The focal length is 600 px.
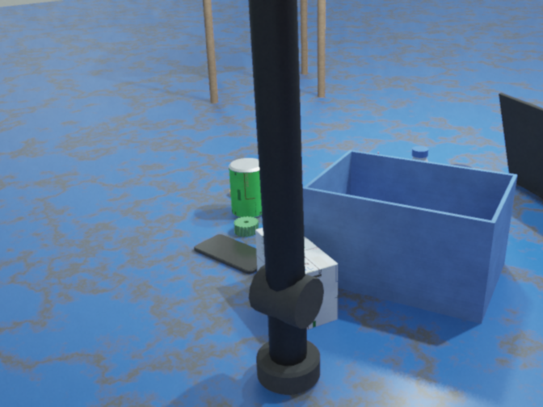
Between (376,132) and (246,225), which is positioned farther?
(376,132)

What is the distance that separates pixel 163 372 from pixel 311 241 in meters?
0.32

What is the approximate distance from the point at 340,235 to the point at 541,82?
1669 millimetres

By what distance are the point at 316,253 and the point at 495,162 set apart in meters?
0.80

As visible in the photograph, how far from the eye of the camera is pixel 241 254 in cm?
110.6

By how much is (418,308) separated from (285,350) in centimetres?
27.8

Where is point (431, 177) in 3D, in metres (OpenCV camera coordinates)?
(0.283, -0.046, 1.059)

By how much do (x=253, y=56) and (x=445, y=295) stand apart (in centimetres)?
49.9

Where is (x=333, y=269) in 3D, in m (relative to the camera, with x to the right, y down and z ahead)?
(0.091, 0.097, 0.884)

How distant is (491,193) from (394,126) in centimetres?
82.6

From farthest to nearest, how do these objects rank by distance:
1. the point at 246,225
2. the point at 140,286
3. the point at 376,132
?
1. the point at 376,132
2. the point at 246,225
3. the point at 140,286

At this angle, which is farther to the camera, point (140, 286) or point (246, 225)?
point (246, 225)

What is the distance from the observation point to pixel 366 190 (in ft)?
3.71

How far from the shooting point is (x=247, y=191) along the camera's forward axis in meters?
1.23

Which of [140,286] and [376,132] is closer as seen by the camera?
[140,286]

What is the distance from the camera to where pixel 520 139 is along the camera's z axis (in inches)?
50.79

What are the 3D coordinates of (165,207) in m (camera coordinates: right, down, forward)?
(-0.230, 0.010, 1.325)

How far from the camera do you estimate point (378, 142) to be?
168.0 cm

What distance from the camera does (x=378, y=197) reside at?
1126 millimetres

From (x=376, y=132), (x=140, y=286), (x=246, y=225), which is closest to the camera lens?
(x=140, y=286)

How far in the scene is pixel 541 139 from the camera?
1216 mm

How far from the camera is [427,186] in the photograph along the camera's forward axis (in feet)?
3.51

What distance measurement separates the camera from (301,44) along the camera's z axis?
2445 millimetres
